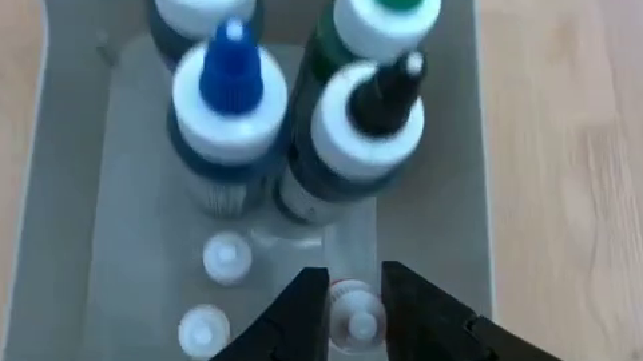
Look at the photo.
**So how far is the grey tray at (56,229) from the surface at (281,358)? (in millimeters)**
Straight line: 119 mm.

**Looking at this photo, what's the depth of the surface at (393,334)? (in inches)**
Roughly 3.4 in from the viewpoint.

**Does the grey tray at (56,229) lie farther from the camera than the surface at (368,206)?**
Nope

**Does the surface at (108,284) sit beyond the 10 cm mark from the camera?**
Yep

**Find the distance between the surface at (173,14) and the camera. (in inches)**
The surface at (173,14) sits about 4.3 in away.

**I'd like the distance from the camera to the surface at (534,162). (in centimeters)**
About 23.5 cm.

